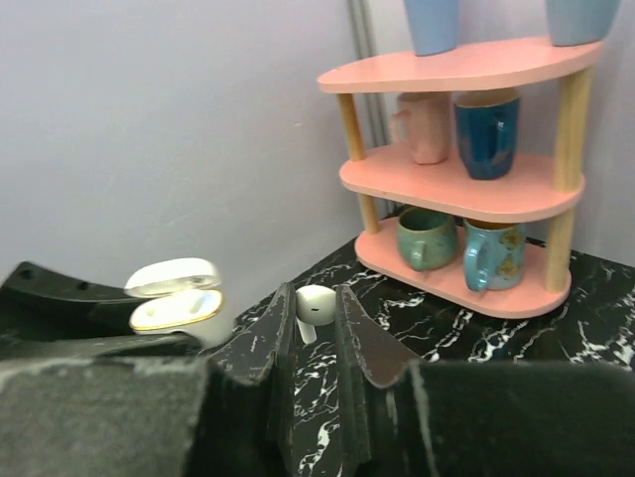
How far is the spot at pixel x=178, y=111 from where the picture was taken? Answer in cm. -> About 62.5 centimetres.
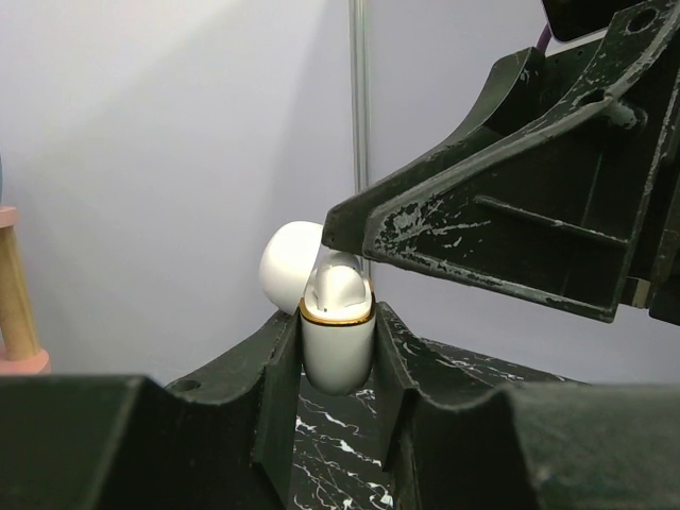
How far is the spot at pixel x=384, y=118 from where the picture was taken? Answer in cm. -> About 97.2 centimetres.
